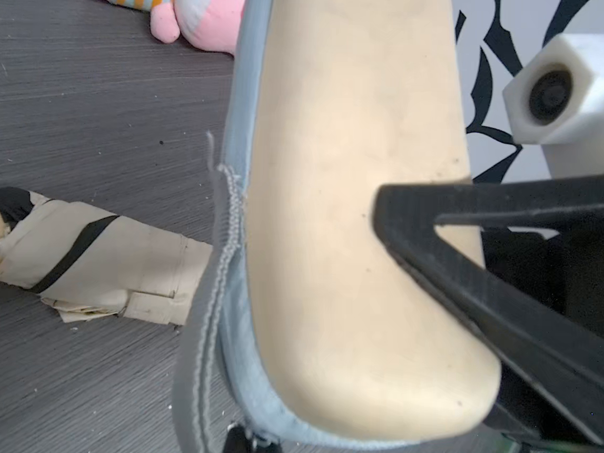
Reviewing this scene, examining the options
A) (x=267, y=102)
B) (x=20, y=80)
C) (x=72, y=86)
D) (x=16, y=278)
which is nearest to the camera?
(x=267, y=102)

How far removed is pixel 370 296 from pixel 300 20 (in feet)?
0.25

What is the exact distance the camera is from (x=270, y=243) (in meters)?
0.08

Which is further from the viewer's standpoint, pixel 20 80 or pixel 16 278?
pixel 20 80

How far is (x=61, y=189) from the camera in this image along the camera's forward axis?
253 millimetres

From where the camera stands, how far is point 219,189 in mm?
94

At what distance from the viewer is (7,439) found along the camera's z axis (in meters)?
0.17

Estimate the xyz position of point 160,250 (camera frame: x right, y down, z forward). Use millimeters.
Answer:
(-97, 15, 227)

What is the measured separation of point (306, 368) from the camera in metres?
0.07

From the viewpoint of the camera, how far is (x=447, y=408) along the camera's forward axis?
0.08 metres

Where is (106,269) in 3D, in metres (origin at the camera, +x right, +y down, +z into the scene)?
(-0.122, 0.025, 0.202)

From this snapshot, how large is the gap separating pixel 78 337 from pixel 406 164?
228mm

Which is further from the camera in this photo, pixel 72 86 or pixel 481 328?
pixel 72 86

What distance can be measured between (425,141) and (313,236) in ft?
0.16

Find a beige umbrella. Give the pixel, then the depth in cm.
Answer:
[85, 260], 19.4 cm

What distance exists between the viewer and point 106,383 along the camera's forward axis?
0.21m

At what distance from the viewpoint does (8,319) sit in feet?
0.64

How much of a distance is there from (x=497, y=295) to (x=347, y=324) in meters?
0.03
